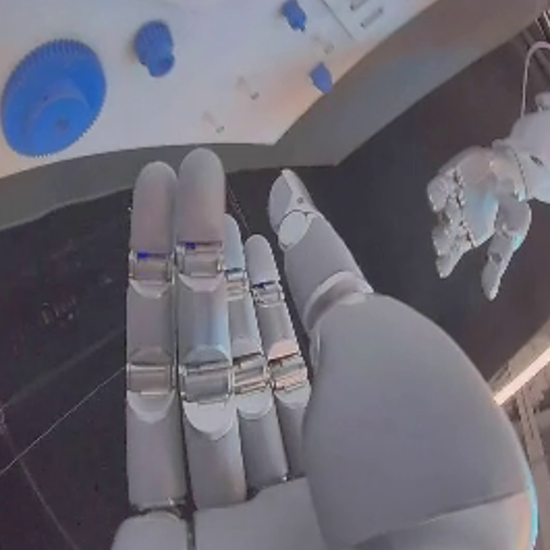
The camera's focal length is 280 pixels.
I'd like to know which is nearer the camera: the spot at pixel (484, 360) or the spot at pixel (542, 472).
The spot at pixel (484, 360) is closest.
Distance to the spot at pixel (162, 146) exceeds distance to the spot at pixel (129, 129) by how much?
Just about 48 millimetres.
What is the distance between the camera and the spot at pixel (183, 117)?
It's about 232 millimetres away.
